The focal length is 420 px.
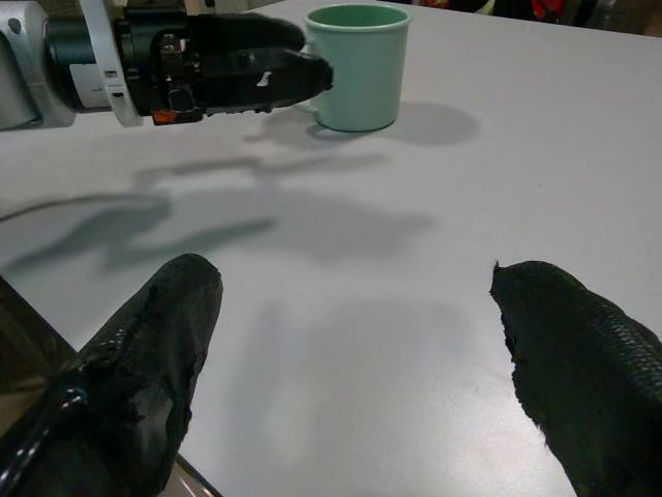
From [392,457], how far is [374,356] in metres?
0.046

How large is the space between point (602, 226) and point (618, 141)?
0.124 metres

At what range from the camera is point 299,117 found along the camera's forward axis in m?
0.393

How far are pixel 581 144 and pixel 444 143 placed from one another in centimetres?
11.1

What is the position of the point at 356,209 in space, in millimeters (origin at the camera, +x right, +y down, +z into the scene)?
(18, -26, 286)

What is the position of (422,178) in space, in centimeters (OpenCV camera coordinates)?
(6.8, -5.1, 31.0)

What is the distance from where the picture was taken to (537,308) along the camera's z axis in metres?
0.084

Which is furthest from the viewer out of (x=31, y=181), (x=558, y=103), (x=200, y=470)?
(x=558, y=103)

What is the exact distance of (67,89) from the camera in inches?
8.65

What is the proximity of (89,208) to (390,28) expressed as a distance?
10.15 inches

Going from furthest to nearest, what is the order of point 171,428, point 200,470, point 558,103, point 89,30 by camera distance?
point 558,103 → point 89,30 → point 200,470 → point 171,428

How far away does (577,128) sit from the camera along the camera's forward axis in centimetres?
35.8

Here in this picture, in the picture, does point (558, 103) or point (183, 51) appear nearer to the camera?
point (183, 51)

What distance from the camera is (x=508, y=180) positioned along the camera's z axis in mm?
304

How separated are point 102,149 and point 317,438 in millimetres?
317

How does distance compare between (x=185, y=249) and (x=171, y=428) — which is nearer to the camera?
(x=171, y=428)

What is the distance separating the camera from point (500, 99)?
404 millimetres

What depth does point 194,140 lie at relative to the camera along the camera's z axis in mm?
370

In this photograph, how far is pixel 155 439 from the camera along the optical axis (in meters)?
0.069

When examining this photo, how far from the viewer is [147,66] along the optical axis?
0.211 metres

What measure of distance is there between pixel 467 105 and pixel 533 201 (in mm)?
156

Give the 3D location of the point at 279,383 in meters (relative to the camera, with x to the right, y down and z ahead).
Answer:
(-0.023, 0.062, 0.192)

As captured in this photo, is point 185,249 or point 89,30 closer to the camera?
point 89,30
